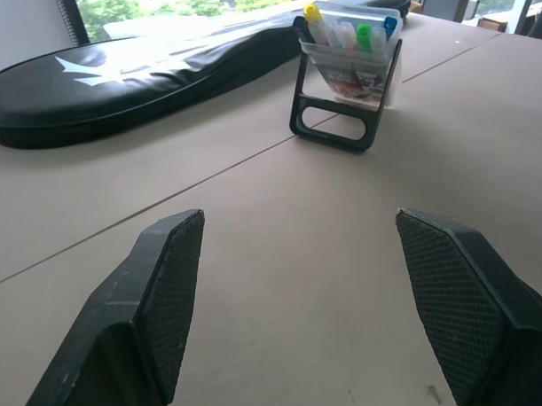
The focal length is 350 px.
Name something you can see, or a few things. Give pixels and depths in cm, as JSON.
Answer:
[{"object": "long black racket case", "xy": [145, 76], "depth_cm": 35.1}, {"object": "blue cap", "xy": [388, 26], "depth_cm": 23.7}, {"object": "pen holder", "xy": [353, 62], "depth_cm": 27.1}]

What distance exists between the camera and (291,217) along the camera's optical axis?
244mm

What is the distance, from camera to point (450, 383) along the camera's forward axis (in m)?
0.073

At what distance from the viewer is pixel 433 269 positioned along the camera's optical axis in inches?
3.20

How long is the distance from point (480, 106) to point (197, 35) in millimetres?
339

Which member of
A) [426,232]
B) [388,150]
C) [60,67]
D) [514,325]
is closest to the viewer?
[514,325]

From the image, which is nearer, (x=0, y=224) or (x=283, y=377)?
(x=283, y=377)

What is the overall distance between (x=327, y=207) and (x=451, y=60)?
1.187 ft

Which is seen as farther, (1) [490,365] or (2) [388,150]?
(2) [388,150]

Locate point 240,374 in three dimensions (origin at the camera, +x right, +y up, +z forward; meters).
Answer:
(-0.014, -0.080, 0.162)

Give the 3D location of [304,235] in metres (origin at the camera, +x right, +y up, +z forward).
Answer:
(0.022, -0.021, 0.230)

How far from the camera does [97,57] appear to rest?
1.318 feet

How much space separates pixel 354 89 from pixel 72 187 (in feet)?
0.825

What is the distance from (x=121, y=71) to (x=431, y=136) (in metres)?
0.315

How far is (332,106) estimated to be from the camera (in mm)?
300

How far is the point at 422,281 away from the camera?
8.8cm

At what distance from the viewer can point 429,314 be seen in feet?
0.272

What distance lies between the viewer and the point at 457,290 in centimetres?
7.2
